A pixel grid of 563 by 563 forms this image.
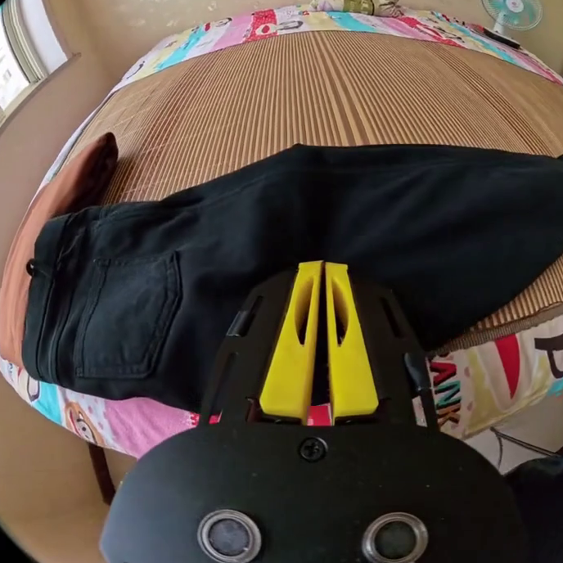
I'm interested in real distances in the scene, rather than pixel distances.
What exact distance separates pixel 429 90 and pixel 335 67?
0.213 m

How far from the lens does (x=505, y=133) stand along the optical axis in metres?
0.236

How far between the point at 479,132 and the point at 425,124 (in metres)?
0.110

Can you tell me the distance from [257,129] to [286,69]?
0.258 m

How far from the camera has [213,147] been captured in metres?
0.321

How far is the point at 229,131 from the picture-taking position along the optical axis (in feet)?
1.079

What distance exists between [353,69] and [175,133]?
398mm

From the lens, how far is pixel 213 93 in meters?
0.403

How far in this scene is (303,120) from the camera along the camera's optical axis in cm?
30.7

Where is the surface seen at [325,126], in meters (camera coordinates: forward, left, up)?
(0.295, -0.058, 0.233)

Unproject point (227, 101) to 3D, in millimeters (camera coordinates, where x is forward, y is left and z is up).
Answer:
(373, 124, 353)

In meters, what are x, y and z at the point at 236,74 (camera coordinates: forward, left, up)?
(0.420, 0.134, 0.490)

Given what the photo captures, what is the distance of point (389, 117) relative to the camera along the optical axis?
0.925ft

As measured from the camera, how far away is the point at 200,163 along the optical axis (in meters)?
0.313

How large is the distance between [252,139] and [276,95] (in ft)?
0.470

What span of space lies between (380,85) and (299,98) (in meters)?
0.167

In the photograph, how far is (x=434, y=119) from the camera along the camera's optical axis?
0.268m

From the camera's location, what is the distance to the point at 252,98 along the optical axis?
1.177ft
